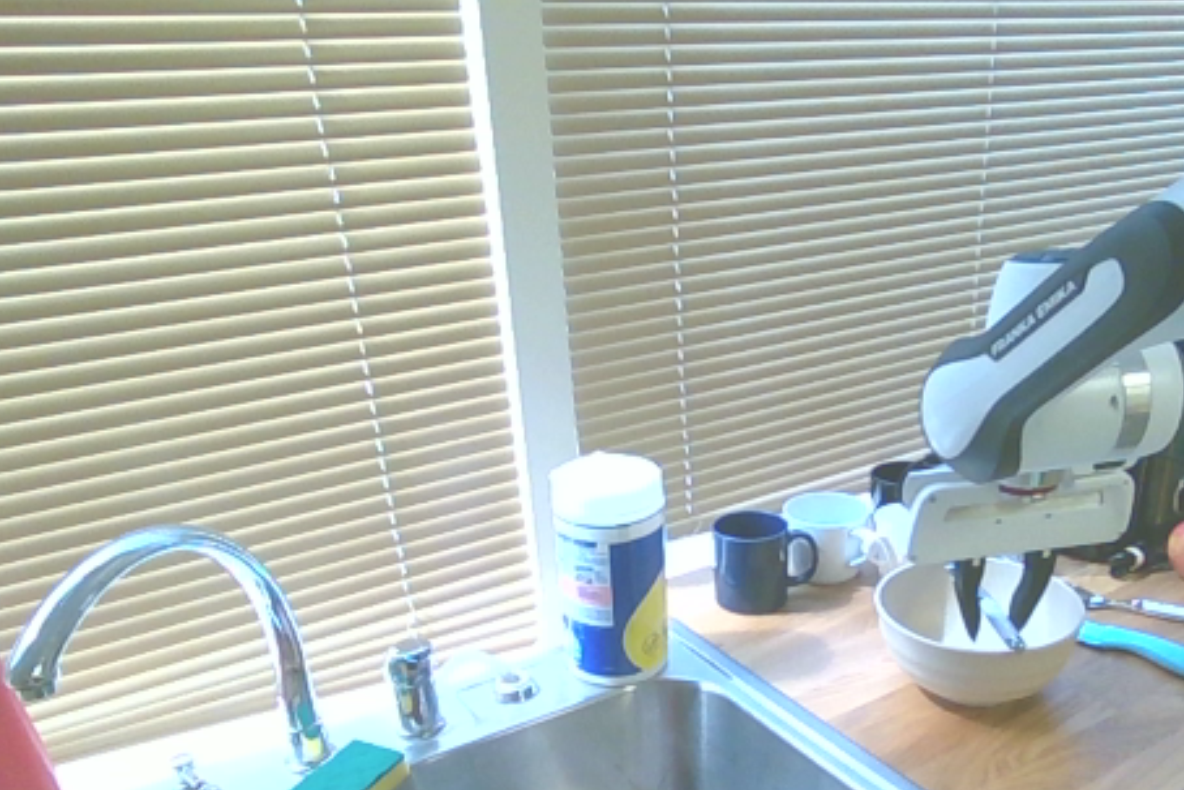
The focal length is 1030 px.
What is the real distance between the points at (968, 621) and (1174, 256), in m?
0.453
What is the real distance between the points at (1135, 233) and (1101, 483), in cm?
34.8
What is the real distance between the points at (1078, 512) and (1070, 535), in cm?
2.2
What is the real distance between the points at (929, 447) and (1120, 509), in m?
0.253
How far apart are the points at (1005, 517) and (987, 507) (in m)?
0.019
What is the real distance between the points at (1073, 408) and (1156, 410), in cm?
6.0
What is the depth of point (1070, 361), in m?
0.582
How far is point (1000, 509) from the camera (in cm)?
85.1
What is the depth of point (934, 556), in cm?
86.2
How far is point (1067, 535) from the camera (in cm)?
87.0
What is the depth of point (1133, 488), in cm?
84.8
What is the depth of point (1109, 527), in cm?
87.2
